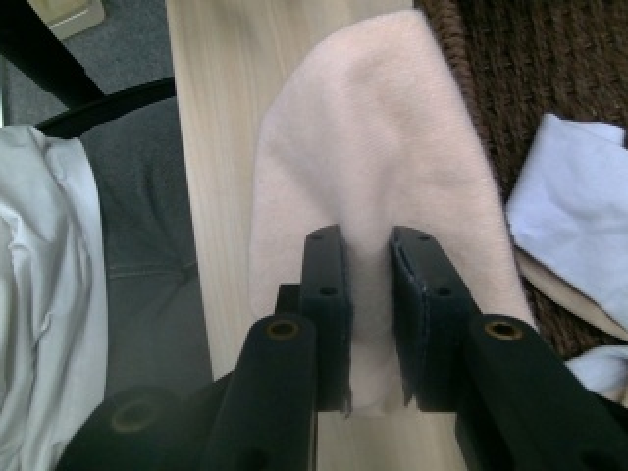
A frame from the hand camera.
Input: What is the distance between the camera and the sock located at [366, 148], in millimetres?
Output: 105 millimetres
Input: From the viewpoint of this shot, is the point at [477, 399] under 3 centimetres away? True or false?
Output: False
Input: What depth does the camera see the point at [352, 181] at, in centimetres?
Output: 11 centimetres
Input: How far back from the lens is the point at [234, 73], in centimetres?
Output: 32 centimetres
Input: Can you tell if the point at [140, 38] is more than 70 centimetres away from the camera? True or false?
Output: True
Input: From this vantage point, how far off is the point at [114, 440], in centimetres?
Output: 5 centimetres
